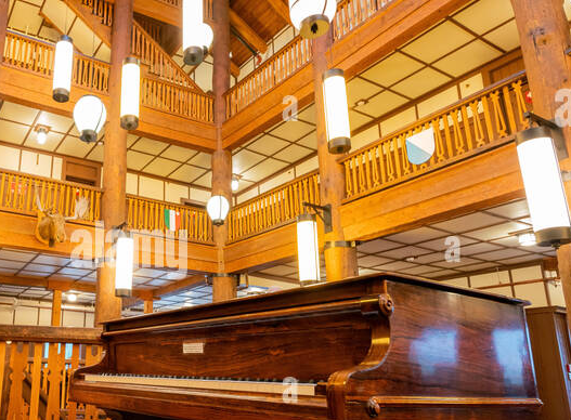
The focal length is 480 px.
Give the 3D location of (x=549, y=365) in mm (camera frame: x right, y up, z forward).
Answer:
(4526, -3051, 10449)

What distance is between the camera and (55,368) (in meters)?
2.85

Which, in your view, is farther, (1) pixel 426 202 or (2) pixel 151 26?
(2) pixel 151 26

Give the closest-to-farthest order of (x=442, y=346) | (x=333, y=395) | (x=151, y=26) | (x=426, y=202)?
(x=333, y=395) → (x=442, y=346) → (x=426, y=202) → (x=151, y=26)

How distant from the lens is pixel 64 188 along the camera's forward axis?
27.3ft

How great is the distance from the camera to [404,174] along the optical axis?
7941 mm

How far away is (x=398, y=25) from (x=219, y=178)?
386cm

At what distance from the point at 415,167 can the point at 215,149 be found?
4263 mm

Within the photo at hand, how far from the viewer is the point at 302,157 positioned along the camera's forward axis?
12.9m

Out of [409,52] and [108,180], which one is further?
[409,52]

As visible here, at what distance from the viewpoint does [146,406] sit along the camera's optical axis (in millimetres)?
1691

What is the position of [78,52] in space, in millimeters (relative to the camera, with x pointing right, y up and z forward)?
(-4415, 3295, 9942)

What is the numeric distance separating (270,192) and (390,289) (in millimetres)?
8190

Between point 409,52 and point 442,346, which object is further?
point 409,52

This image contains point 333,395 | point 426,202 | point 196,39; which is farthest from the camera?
point 426,202

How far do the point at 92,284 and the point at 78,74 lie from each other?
466cm

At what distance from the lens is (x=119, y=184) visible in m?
8.31

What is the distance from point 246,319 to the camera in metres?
1.68

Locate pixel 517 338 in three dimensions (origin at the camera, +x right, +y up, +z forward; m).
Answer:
(0.71, -0.45, 1.85)

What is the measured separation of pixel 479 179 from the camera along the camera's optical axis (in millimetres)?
7247

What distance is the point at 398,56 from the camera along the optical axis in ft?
34.2

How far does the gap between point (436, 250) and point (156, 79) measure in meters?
6.42

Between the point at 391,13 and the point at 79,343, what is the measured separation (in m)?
7.48
